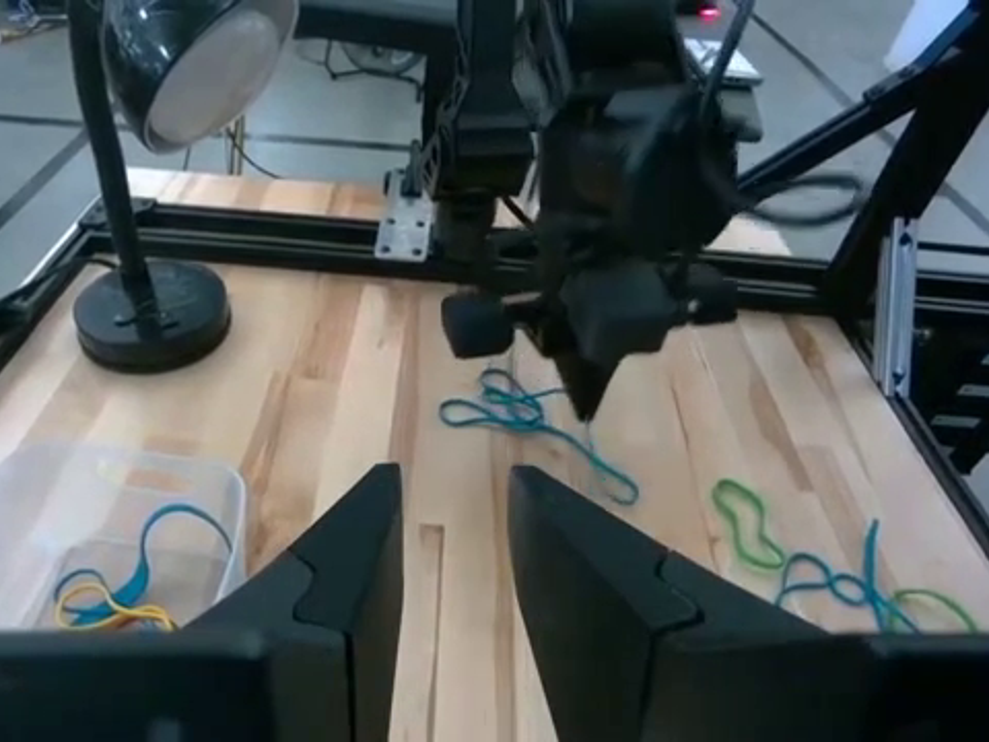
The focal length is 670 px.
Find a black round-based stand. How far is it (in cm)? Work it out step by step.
Pixel: (151, 343)
Edge pixels: (78, 336), (228, 298)
Apparent span = √((228 - 78)² + (336 - 298)²) = 155 px
Physical span ≈ 12.2 cm
Depth = focal length × physical span / apparent span = 670 × 12.2 / 155 = 52.7 cm
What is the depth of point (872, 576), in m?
0.42
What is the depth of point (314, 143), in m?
2.75
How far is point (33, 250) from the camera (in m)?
2.17
